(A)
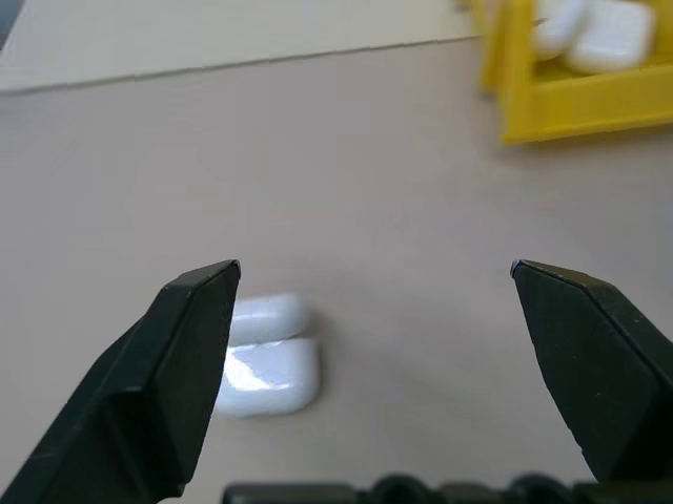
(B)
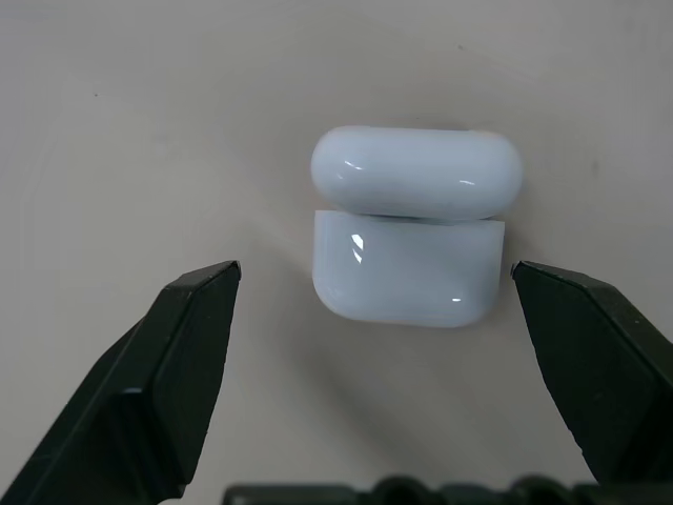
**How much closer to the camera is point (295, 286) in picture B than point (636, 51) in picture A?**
10.6 centimetres

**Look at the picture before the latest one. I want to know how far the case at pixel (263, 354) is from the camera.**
18.5 centimetres

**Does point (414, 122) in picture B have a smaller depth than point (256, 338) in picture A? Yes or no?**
Yes

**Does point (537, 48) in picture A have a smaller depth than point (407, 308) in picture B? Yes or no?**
No

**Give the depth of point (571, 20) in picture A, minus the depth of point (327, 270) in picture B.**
12.6 centimetres

